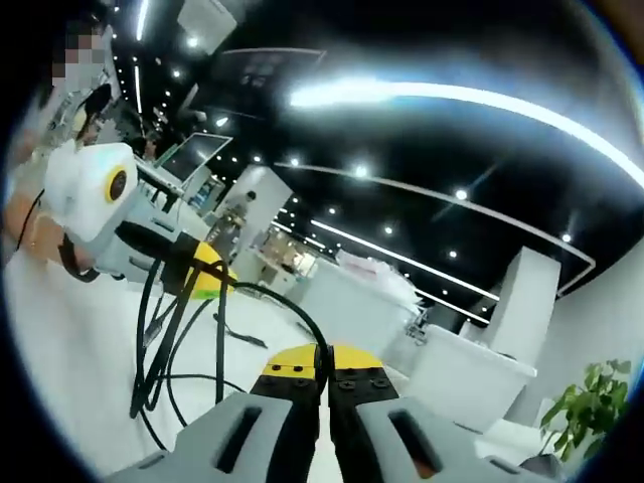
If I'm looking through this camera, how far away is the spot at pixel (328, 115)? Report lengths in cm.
~280.1 cm
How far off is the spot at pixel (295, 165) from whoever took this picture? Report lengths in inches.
~178.2 in
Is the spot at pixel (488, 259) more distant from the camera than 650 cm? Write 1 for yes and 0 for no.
0
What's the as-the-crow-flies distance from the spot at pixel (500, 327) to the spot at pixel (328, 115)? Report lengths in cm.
~374.8 cm
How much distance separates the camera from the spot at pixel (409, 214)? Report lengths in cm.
~382.4 cm
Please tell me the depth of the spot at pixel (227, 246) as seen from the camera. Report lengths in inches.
~18.0 in
